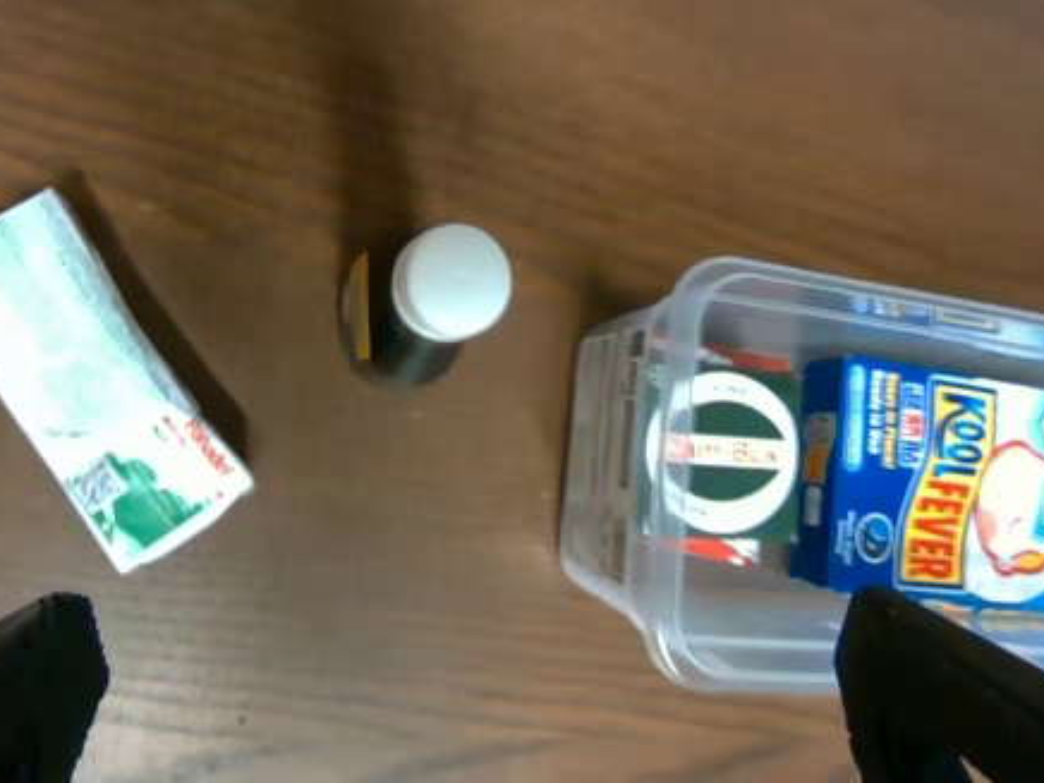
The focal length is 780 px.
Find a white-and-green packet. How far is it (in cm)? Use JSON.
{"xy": [82, 413], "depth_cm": 24.7}
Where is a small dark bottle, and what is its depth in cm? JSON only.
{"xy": [441, 298], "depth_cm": 20.0}
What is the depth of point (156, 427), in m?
0.252
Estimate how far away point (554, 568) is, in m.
0.321
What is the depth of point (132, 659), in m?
0.276
